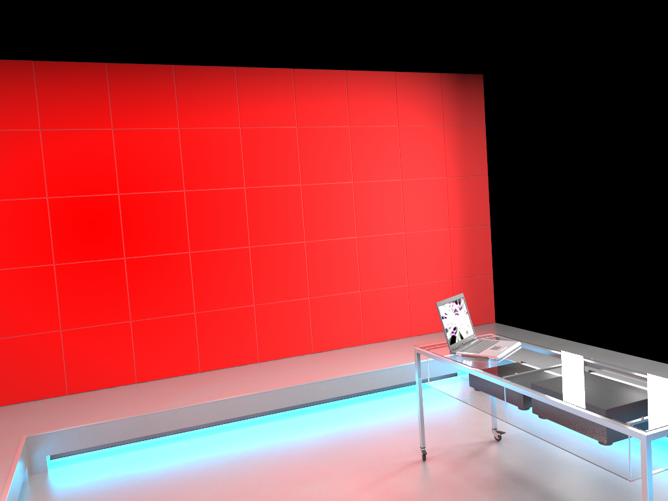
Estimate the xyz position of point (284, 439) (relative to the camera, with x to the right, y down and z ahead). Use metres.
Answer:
(-0.34, 1.27, 3.90)

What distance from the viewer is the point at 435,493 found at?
303 cm

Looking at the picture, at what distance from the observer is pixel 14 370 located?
425 cm

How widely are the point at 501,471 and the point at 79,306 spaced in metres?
3.21

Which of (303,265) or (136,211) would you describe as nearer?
(136,211)

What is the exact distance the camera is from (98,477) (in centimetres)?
351

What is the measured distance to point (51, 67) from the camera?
4267 mm

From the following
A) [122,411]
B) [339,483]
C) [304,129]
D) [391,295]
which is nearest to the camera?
[339,483]

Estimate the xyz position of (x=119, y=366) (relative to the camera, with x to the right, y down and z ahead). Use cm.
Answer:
(-168, 91, 453)

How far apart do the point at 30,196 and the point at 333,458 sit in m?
2.87

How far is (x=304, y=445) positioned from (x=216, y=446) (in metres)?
0.60

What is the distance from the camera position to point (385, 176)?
5.37 m

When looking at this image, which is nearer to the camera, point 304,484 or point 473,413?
point 304,484

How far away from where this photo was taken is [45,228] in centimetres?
430

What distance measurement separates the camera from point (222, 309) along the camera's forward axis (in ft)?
15.9

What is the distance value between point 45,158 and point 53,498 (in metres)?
2.38

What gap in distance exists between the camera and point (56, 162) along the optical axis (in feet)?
14.1

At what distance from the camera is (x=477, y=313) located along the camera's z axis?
19.1ft

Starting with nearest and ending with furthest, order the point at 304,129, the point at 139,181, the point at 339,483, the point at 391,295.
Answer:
the point at 339,483, the point at 139,181, the point at 304,129, the point at 391,295

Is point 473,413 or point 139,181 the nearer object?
point 473,413

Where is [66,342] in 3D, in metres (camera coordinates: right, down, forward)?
(-2.02, 0.70, 4.38)

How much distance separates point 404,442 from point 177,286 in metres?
2.19

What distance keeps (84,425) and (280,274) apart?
1.95 meters
